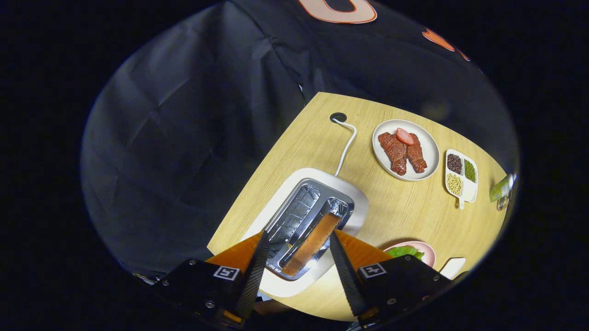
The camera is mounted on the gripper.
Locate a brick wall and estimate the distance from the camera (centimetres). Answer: Not visible
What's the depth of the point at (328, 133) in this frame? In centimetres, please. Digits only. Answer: 42.6
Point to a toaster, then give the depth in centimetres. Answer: (317, 184), 19.5 centimetres
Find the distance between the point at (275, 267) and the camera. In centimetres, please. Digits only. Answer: 15.5
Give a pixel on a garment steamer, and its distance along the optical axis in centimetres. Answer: No garment steamer visible
